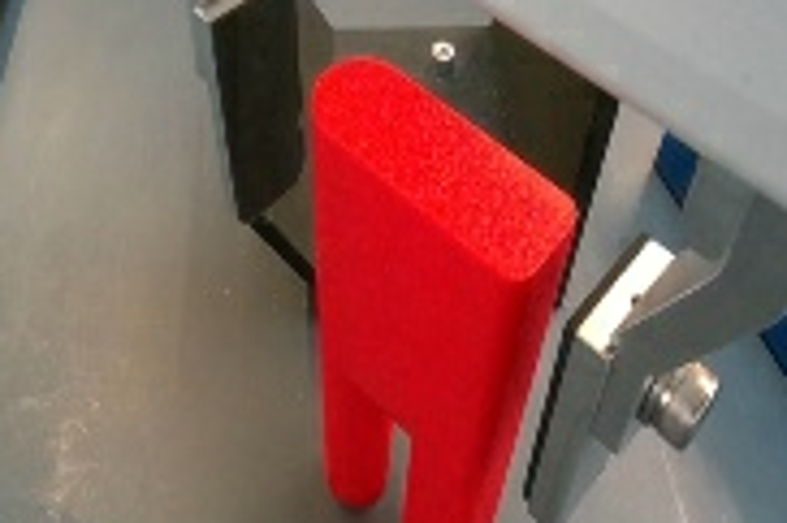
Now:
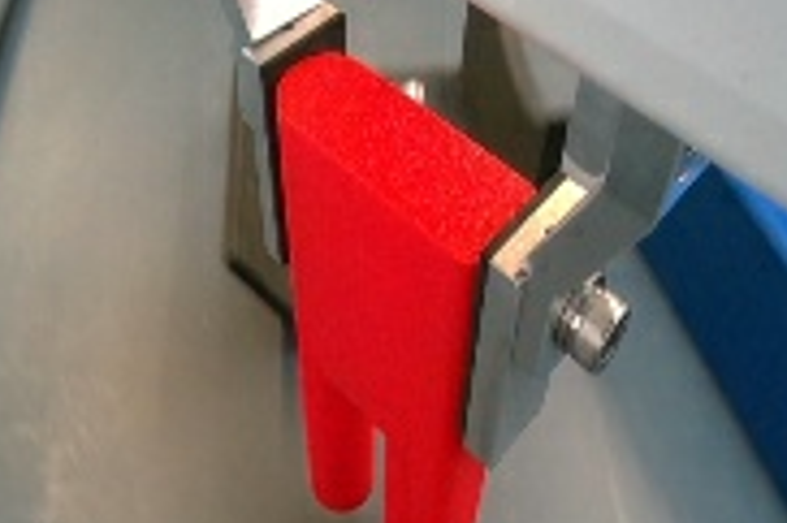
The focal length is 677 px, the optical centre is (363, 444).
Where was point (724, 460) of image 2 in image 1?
[786, 434]
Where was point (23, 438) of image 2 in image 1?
[31, 412]
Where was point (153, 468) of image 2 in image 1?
[171, 444]
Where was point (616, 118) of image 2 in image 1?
moved
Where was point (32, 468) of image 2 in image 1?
[40, 444]
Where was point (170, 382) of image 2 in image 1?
[188, 352]
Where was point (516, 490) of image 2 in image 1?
hidden
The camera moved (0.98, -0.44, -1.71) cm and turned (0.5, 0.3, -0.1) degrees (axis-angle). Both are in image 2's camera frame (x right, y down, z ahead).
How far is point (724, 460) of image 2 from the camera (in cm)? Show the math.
Same point in image 1: (786, 434)
Lens distortion: small
With the camera's turn undone = (786, 434) rotated by (-0.5, -0.3, 0.1) degrees = (781, 441)
Parallax in x = 781 − 724 = 57 px
Pixels from centre = 781 − 363 = 418 px
Depth = (focal length × move right − pixels from centre × move ahead) / parallax = (677 × 0.98 − 418 × (-1.71)) / 57 = (663.46 − (-714.78)) / 57 = 1378.24 / 57 = 24.2 cm
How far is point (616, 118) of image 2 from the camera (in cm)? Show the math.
Same point in image 1: it moved, so can't triangulate
Depth ≈ 9.6 cm
